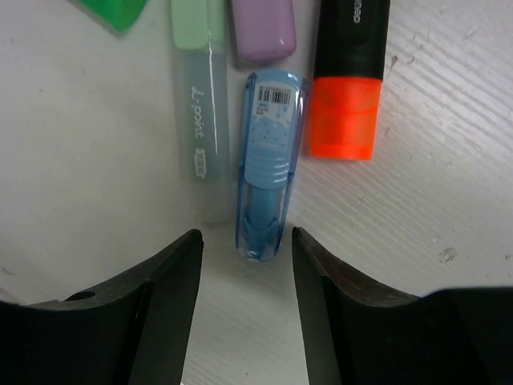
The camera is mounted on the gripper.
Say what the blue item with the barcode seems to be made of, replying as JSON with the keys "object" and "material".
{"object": "blue item with the barcode", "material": "plastic"}

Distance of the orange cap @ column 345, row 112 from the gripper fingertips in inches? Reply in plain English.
Around 2.7 inches, I'd say.

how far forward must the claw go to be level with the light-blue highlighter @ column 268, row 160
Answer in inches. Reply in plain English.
Estimated 0.6 inches.

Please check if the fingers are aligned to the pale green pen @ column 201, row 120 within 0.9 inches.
Nope.

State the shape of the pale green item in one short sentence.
It is long, narrow and straight.

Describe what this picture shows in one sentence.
Two black gripper fingers point toward a group of small stationery-like items on a white surface, including a blue one with a barcode, a pale green one, a purple one and a black one with an orange end.

